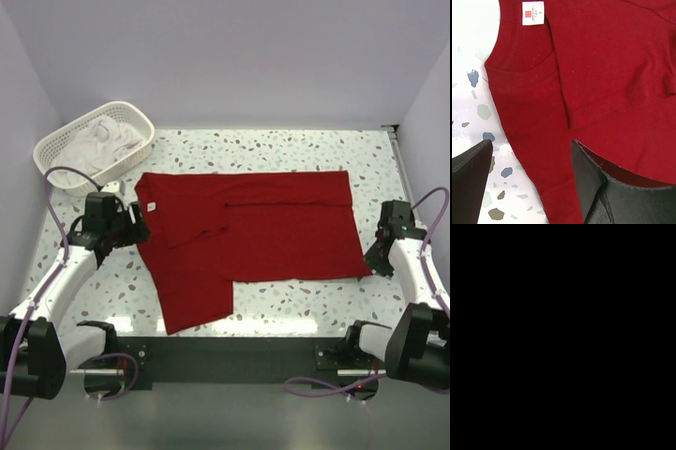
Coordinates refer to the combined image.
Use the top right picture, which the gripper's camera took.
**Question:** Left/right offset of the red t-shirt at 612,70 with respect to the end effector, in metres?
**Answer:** Right: 0.107 m.

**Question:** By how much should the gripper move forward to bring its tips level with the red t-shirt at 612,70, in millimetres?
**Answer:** Around 128 mm.

